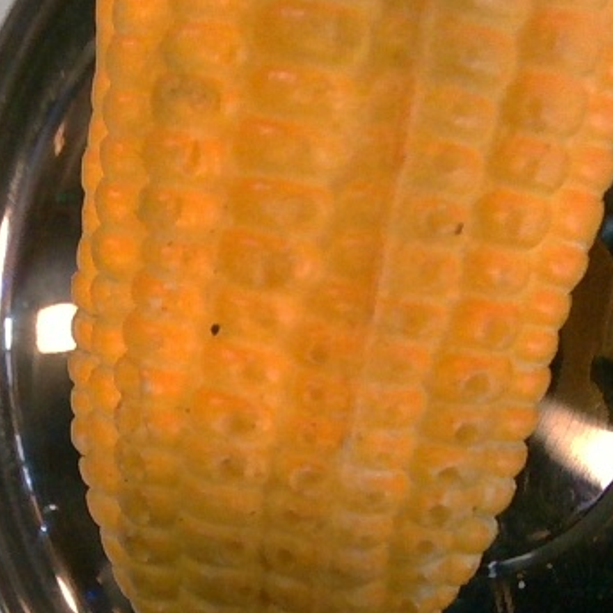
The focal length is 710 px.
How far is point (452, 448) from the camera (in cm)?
6.3
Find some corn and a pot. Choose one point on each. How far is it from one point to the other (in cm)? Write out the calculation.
Corn: at (329, 375), depth ≈ 6.0 cm
Pot: at (6, 413), depth ≈ 20.2 cm
Gap in the image plane ≈ 6.8 cm
Depth gap = 20.2 - 6.0 = 14.2 cm
Straight-line distance = sqrt(gap in the image plane^2 + depth gap^2) = sqrt(6.8^2 + 14.2^2) = 15.7 cm
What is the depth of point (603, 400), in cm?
18.7
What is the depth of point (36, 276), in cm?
19.4
